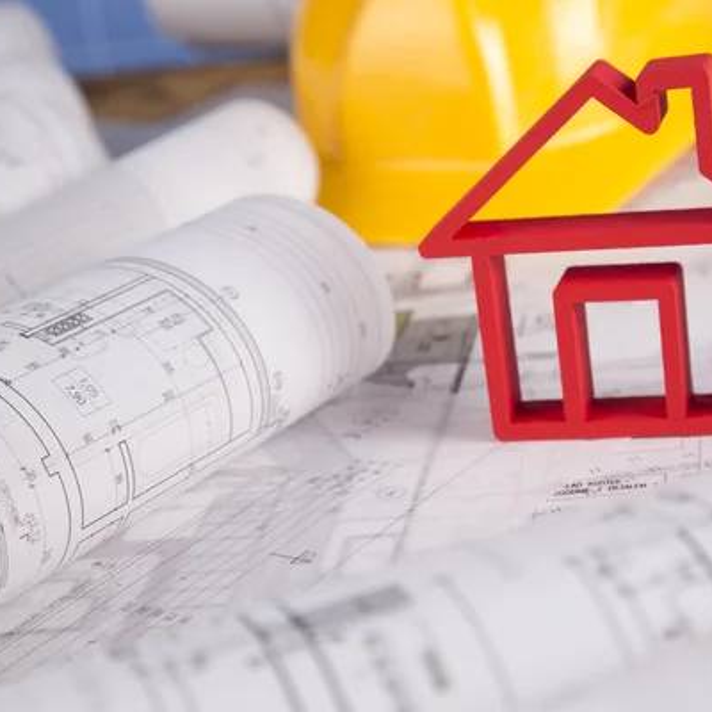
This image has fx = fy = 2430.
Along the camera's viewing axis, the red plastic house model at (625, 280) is 619 mm out.
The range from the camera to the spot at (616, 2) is 821 mm.
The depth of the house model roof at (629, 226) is 612 mm.
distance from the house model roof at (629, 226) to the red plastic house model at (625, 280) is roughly 15 mm
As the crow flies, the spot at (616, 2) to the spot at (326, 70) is 101 mm.
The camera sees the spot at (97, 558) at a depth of 605 mm.
